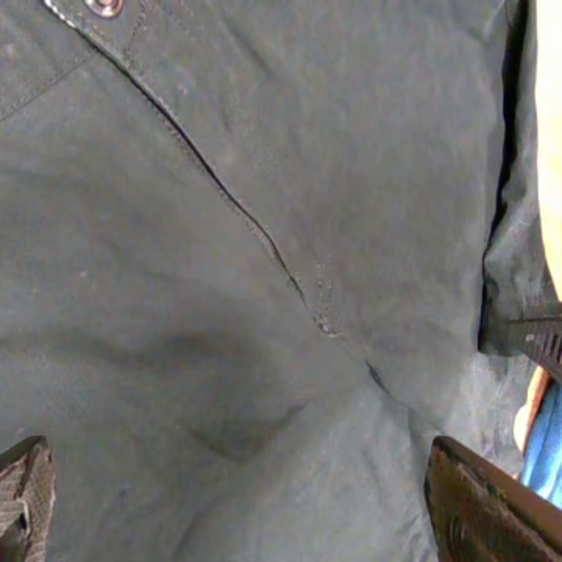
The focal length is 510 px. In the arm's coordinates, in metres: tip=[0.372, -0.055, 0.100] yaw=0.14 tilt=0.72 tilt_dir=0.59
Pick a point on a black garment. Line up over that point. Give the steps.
Black garment: at (127, 224)
Where the gripper would land: (45, 329)
Gap right in the picture: about 0.034 m
Gap up in the picture: about 0.038 m
Picture right, in the arm's axes = (cos(yaw), sin(yaw)) = (cos(0.14), sin(0.14)) = (0.990, 0.140)
Picture up, in the arm's axes = (-sin(yaw), cos(yaw)) = (-0.140, 0.990)
Move = gap right * picture right + gap up * picture up = 0.034 * (0.990, 0.140) + 0.038 * (-0.140, 0.990) = (0.028, 0.042) m
Target = tip + move = (0.372, -0.055) + (0.028, 0.042) = (0.400, -0.013) m
Length of the move = sqrt(0.028^2 + 0.042^2) = 0.050 m
Lined up before the move (within 0.02 m)? 0.050 >= 0.02, so no
